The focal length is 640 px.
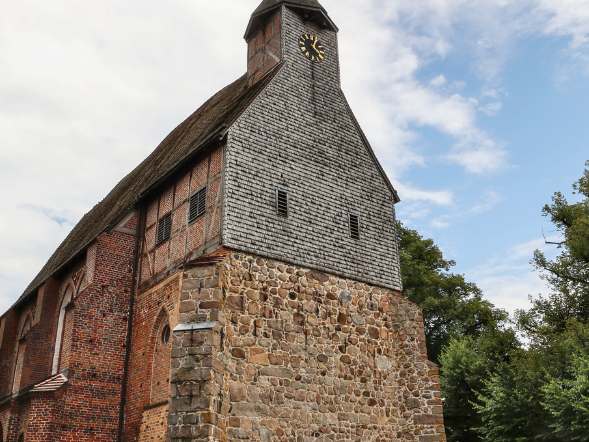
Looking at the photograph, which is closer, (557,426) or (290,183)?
(290,183)

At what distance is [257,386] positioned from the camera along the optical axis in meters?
13.3

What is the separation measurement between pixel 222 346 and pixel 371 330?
4.36m

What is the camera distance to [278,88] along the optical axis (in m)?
17.4

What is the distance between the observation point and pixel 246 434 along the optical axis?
12.8 metres

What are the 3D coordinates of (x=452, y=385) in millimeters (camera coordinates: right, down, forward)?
(6289, 6598, 26242)

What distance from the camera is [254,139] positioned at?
1594 centimetres

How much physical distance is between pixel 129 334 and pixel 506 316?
19.9 meters

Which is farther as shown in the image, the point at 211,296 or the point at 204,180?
the point at 204,180

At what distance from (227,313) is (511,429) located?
14334 millimetres

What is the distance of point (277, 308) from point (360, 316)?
8.07 feet

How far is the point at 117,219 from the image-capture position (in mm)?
18131

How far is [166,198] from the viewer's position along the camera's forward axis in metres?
17.5

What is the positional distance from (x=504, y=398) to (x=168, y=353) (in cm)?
1359

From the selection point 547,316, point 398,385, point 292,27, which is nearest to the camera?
point 398,385

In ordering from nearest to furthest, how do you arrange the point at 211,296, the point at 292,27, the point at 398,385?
the point at 211,296 < the point at 398,385 < the point at 292,27

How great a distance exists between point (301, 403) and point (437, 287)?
707 inches

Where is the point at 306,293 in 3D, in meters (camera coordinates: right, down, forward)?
(0.27, 1.68, 14.98)

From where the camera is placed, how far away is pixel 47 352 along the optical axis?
736 inches

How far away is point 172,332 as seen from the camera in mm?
13300

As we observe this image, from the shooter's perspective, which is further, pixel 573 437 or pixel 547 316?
pixel 547 316

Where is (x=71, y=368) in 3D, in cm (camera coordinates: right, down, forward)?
(-547, 360, 1539)

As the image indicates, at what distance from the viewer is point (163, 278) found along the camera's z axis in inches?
624
